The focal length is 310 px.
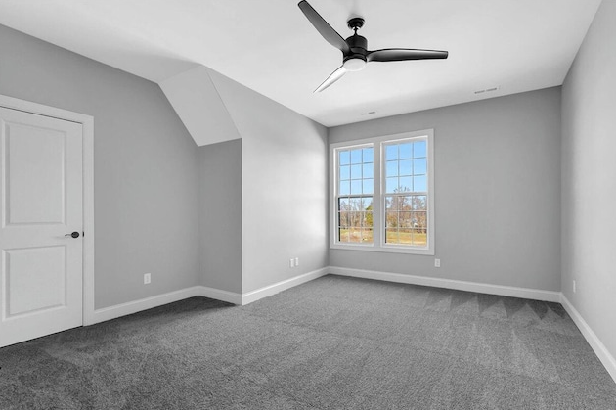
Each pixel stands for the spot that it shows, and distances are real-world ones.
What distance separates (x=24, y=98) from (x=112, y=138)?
789 millimetres

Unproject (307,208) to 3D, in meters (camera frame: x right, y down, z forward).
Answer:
(-0.01, 0.07, 5.24)

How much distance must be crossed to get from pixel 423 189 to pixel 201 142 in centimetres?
350

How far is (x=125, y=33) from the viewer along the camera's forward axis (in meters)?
2.82

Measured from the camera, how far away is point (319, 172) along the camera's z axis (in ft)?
18.4

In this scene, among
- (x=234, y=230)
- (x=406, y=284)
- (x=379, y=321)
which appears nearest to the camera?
(x=379, y=321)

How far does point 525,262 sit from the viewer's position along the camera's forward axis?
164 inches

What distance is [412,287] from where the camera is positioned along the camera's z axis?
187 inches

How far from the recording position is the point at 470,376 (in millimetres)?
2217

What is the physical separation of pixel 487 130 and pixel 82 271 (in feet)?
17.7

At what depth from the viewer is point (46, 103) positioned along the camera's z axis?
2.96m

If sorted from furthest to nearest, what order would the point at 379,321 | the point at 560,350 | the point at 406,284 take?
the point at 406,284, the point at 379,321, the point at 560,350

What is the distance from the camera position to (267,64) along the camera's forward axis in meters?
3.42

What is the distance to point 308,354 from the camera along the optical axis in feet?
8.39

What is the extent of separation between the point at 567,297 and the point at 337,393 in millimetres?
3269

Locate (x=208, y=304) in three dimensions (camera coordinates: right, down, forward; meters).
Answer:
(-1.27, 1.27, 3.91)

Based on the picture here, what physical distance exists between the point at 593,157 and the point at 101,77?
490cm

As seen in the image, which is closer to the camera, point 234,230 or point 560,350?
point 560,350

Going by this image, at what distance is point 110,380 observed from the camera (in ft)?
7.07

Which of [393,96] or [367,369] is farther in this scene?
[393,96]

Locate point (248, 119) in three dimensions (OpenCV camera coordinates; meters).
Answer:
(-0.80, -1.14, 4.12)

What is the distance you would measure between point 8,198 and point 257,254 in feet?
8.41

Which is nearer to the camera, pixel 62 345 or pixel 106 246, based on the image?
pixel 62 345
